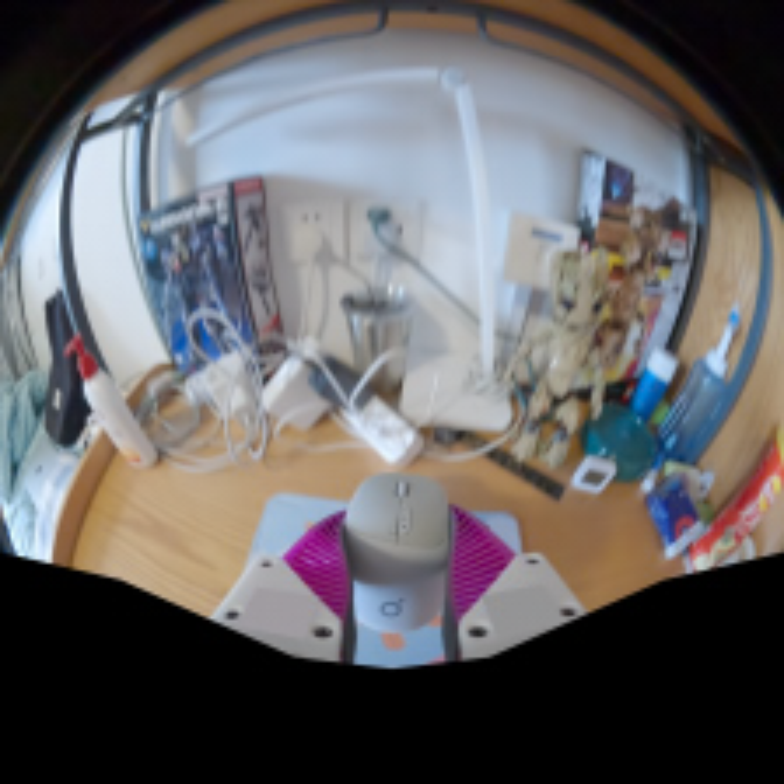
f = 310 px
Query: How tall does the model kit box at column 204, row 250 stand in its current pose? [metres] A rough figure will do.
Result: 0.29
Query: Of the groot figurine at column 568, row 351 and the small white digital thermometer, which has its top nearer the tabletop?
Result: small white digital thermometer
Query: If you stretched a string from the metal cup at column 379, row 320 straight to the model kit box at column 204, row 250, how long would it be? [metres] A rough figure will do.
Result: 0.24
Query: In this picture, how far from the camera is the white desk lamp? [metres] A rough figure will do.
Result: 0.39
